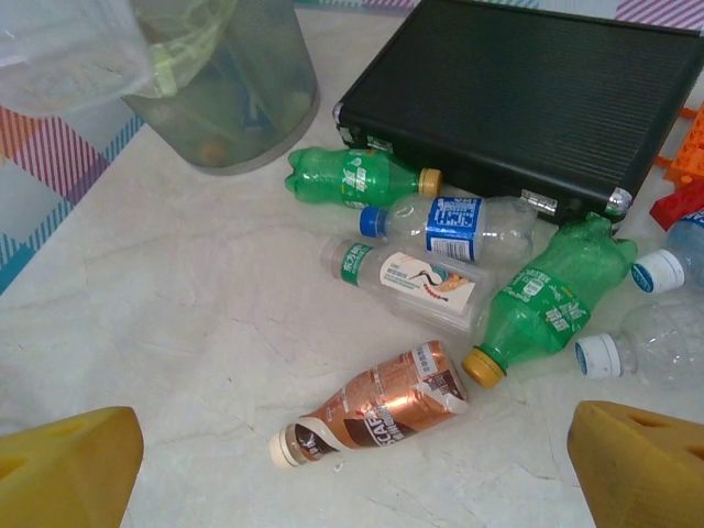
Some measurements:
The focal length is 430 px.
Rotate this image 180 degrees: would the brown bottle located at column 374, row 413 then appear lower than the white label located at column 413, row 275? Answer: no
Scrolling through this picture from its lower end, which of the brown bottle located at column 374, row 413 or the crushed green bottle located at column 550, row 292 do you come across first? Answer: the brown bottle
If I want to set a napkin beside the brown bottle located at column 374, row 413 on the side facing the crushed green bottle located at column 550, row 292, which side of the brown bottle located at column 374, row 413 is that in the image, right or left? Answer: right
